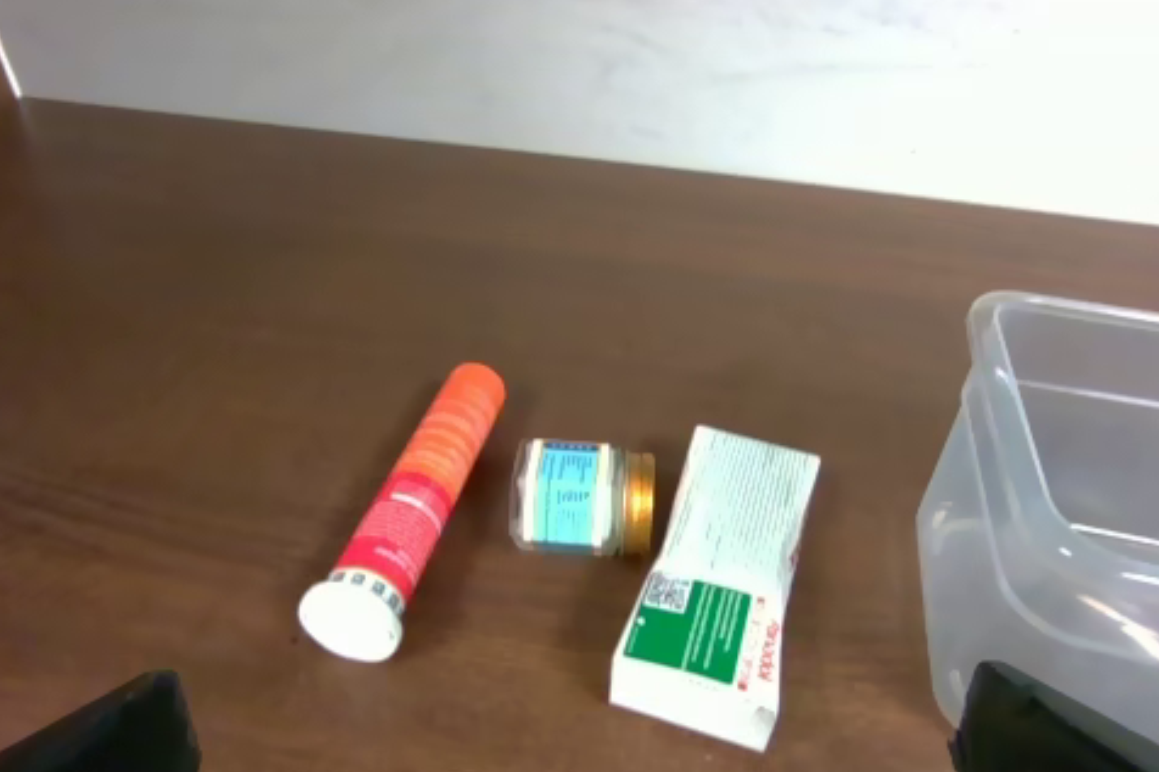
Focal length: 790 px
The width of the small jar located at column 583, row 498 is 5.1 centimeters.
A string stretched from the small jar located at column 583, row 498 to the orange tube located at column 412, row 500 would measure 6.2 centimeters.
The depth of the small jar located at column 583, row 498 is 28.3 centimeters.
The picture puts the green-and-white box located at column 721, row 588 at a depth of 25.9 centimeters.
